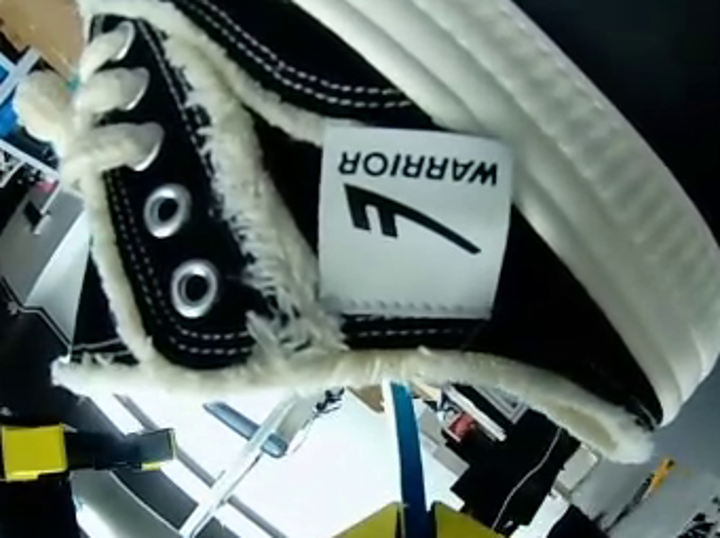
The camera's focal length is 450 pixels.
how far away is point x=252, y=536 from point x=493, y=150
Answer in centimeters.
351.2 cm
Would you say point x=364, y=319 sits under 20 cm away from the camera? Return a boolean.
true
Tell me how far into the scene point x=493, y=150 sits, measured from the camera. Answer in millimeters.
79 mm
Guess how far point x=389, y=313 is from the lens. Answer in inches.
3.4 in
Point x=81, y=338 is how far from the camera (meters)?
0.098 m
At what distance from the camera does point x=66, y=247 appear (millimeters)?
3039 mm
